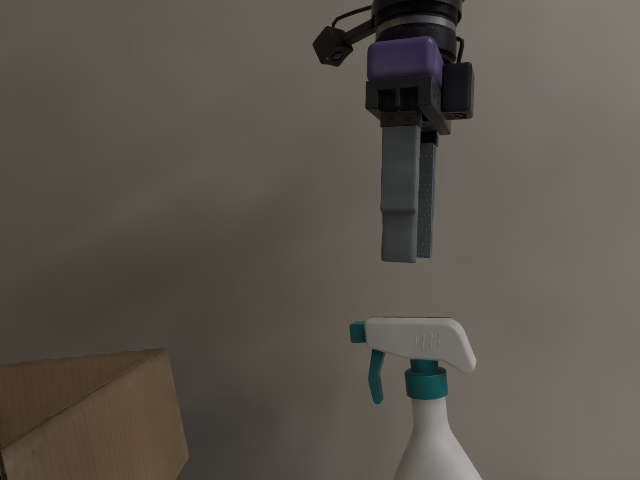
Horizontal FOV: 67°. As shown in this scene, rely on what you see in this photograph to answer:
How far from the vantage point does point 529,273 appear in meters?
0.571

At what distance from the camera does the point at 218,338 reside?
607 mm

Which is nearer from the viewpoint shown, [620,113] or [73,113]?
[620,113]

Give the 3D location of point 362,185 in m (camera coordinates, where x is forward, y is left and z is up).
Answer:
(0.592, -0.052, 0.066)

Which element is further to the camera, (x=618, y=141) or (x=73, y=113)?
(x=73, y=113)

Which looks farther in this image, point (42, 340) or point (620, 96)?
point (42, 340)

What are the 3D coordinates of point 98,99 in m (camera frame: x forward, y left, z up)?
(0.626, 0.286, 0.181)

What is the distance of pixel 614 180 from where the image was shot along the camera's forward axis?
0.563 m

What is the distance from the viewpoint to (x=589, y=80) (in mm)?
567

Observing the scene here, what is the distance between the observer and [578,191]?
567mm

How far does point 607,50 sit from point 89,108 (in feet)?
2.090

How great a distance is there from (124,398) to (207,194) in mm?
277

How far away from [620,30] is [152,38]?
22.26 inches

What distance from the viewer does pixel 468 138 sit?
580 mm

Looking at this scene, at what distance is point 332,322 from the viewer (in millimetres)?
593

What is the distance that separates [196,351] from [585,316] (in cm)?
46.8

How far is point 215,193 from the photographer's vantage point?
24.01 inches

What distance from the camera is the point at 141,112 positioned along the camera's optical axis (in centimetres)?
62.0

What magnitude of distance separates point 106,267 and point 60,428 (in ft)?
1.099

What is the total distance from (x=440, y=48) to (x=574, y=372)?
1.367 feet

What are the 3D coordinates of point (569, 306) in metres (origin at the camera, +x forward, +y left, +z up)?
(0.566, -0.291, -0.077)
